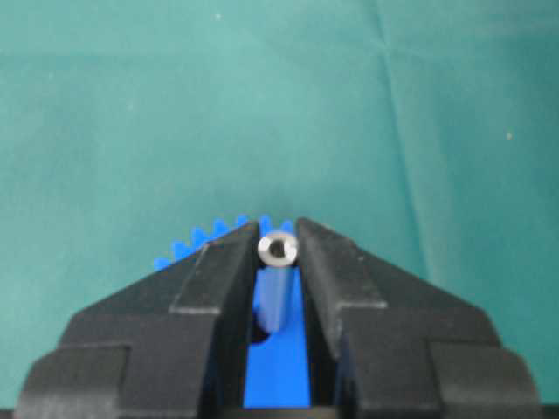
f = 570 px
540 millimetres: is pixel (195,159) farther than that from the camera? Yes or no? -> no
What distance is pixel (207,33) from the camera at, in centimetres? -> 23.6 centimetres
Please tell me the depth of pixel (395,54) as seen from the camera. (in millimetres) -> 235 millimetres
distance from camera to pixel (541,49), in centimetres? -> 23.8 centimetres
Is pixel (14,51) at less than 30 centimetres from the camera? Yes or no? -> yes
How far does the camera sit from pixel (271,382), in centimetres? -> 18.2 centimetres
